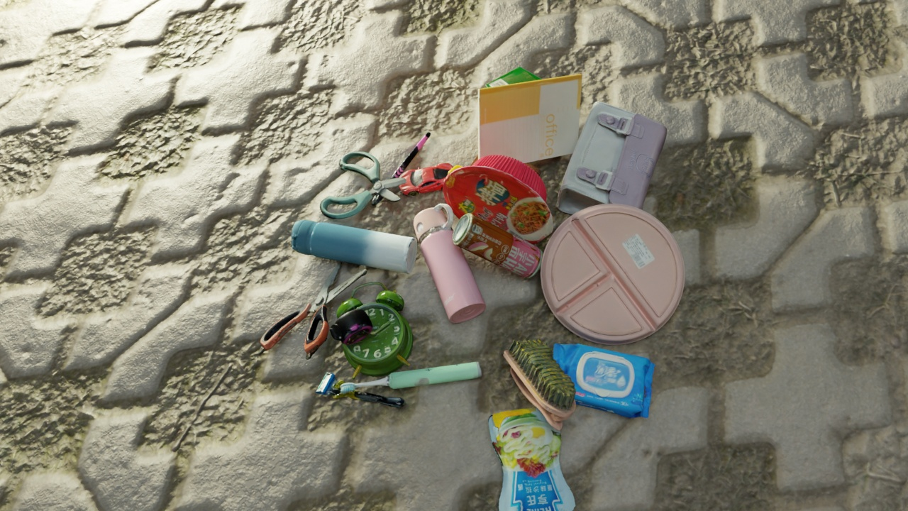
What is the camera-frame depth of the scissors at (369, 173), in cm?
119.7
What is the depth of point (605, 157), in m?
1.090
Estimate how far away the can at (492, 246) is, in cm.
106.9
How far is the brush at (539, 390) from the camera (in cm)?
97.5
